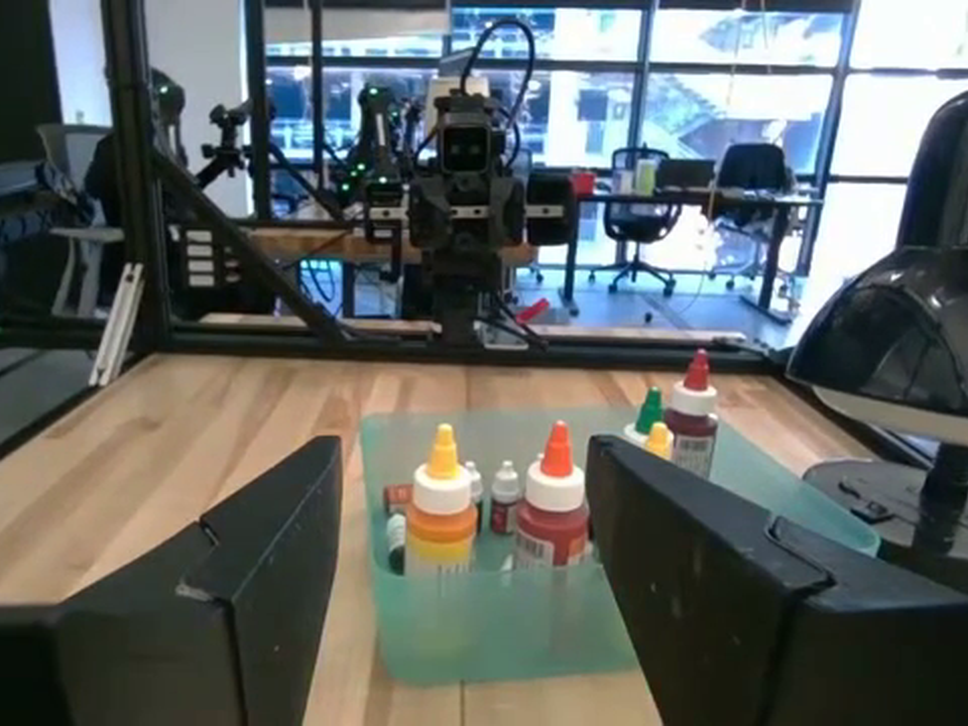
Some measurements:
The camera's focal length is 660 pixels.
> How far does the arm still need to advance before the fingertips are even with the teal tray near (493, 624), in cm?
14.0cm
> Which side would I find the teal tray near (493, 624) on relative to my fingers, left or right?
right
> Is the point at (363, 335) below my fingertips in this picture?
no
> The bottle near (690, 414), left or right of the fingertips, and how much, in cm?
16.5cm right
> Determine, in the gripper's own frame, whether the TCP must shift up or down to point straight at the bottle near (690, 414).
down
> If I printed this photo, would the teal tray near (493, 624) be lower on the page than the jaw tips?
yes
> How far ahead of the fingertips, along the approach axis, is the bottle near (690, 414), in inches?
11.4in
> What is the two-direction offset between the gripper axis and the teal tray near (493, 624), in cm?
2.3cm right, then 16.0cm down
